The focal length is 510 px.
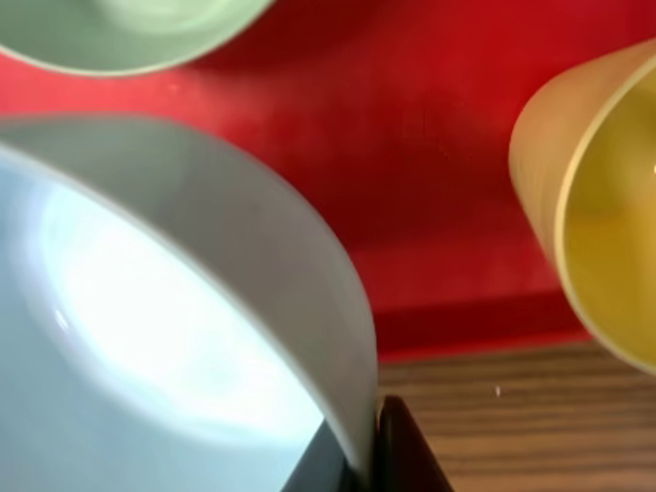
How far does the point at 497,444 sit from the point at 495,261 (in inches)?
3.43

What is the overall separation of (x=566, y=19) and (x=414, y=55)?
0.162 ft

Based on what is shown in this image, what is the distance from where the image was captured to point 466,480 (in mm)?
223

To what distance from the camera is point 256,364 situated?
12.9cm

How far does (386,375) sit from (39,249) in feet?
0.438

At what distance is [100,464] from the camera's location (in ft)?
0.449

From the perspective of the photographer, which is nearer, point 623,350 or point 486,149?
point 623,350

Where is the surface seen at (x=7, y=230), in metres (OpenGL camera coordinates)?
(-0.077, 0.004, -0.128)

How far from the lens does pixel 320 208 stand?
0.185 metres

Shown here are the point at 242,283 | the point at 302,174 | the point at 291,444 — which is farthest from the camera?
the point at 302,174

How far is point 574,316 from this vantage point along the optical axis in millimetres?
177

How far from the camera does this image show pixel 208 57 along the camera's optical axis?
172mm

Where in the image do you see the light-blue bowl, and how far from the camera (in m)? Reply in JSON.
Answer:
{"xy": [108, 336], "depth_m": 0.141}

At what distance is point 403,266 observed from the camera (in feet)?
0.621

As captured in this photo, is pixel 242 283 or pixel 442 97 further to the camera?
pixel 442 97

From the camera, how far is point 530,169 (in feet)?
0.419

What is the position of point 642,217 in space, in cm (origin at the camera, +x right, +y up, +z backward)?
(10.1, 0.9, -15.3)

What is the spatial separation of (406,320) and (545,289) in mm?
54
